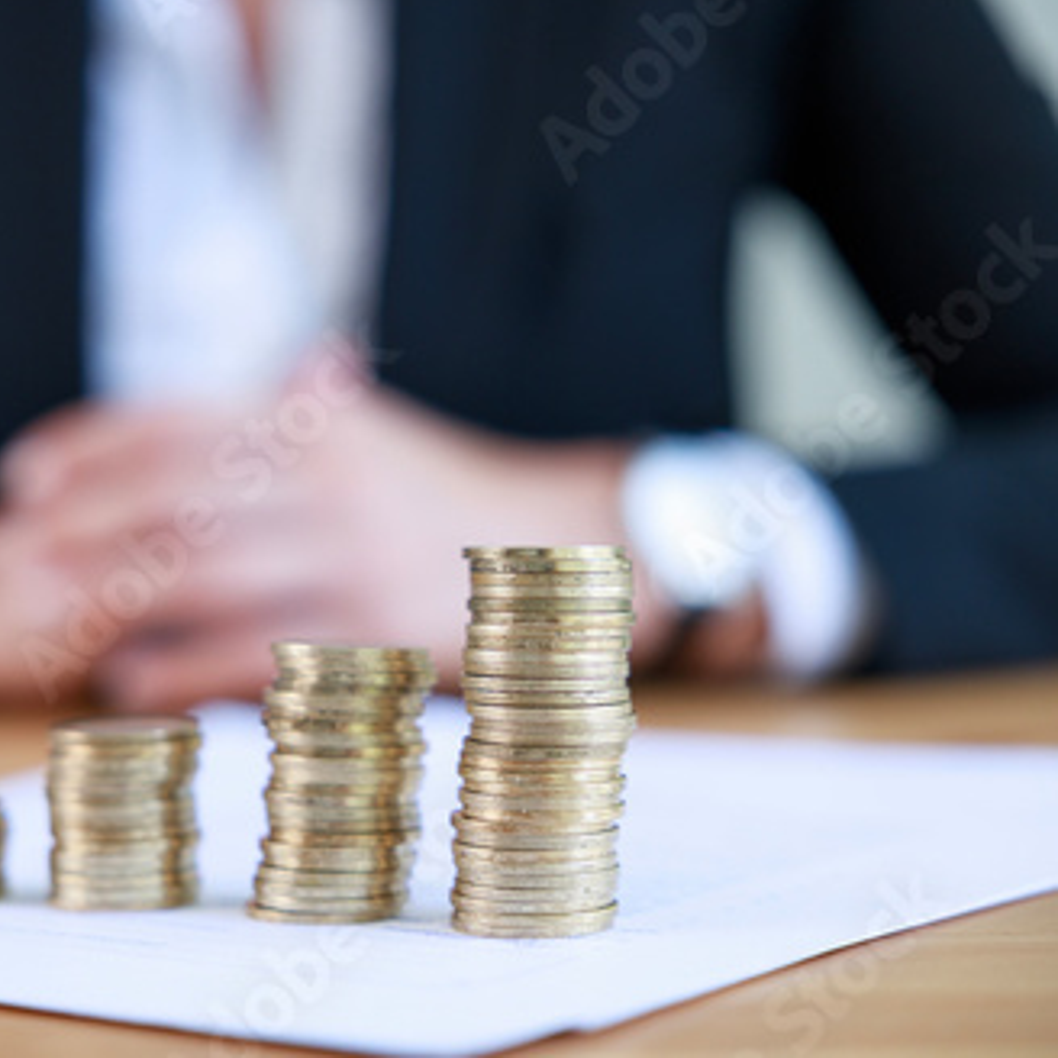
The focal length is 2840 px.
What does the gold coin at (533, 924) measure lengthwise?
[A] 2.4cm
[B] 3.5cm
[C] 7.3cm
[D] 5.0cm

[A] 2.4cm

